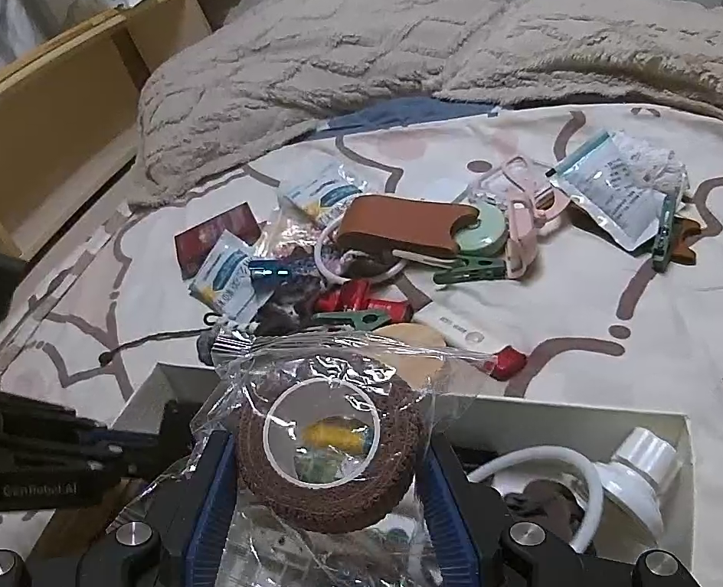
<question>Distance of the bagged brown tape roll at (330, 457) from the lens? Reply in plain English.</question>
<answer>From the viewpoint of this photo, the bagged brown tape roll at (330, 457) is 10.4cm away.</answer>
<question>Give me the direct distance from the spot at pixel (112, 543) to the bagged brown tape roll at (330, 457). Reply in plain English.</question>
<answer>The vector from the spot at pixel (112, 543) to the bagged brown tape roll at (330, 457) has a length of 5.3cm.</answer>
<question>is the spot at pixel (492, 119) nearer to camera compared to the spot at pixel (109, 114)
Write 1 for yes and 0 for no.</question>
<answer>1</answer>
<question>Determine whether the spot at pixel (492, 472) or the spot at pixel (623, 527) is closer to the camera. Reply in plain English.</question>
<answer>When the spot at pixel (492, 472) and the spot at pixel (623, 527) are compared by distance to the camera, the closer is the spot at pixel (623, 527).</answer>
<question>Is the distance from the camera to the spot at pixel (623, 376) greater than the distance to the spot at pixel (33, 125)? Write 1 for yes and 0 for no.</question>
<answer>0</answer>
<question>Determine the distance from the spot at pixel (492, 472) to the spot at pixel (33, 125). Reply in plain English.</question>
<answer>The straight-line distance between the spot at pixel (492, 472) and the spot at pixel (33, 125) is 109.2cm.</answer>
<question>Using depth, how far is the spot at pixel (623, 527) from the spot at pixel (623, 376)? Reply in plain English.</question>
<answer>Going straight from the spot at pixel (623, 527) to the spot at pixel (623, 376) covers 9.9cm.</answer>
